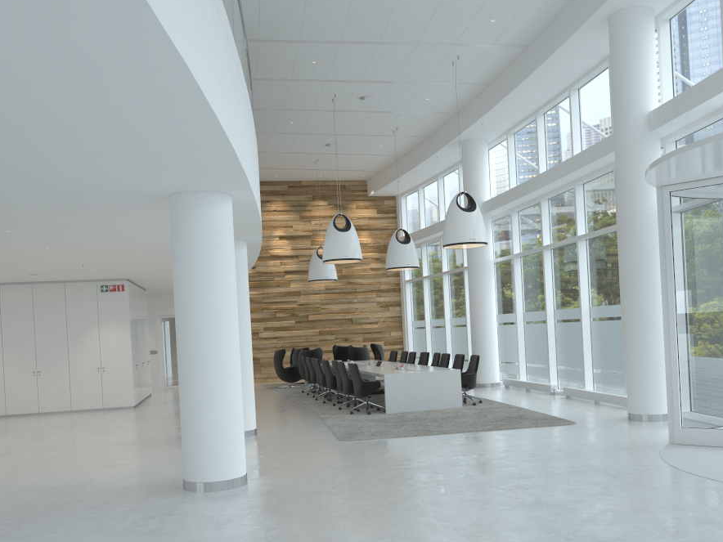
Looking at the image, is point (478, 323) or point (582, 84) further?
point (478, 323)

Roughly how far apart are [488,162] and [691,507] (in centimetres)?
1419

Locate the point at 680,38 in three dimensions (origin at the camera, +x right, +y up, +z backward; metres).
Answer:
(4.76, 3.46, -11.03)

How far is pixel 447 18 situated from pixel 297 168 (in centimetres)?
1108

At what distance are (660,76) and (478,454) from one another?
6.65 meters

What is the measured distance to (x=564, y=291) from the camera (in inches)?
597

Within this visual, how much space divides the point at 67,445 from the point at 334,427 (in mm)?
4211

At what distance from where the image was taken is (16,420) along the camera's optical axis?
15.8 metres

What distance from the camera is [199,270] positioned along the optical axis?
24.6 ft

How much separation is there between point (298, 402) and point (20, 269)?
636 centimetres

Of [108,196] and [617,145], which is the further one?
[617,145]

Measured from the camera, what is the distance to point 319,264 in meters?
21.4

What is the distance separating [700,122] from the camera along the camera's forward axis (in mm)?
10238

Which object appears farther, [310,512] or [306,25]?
[306,25]

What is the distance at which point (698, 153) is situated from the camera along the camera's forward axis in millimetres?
7092

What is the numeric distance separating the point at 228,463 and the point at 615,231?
8.66 metres

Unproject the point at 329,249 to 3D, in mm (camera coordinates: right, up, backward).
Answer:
(-688, 445, -15612)

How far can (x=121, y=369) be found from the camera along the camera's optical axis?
56.4 feet

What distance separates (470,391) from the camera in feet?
55.6

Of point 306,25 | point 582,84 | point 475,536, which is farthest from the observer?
point 582,84

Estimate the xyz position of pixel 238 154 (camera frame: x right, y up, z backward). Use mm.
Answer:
(-1050, 992, -6329)

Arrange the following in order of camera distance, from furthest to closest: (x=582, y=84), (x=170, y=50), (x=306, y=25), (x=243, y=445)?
(x=582, y=84)
(x=306, y=25)
(x=243, y=445)
(x=170, y=50)

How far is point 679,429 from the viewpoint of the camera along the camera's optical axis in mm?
8499
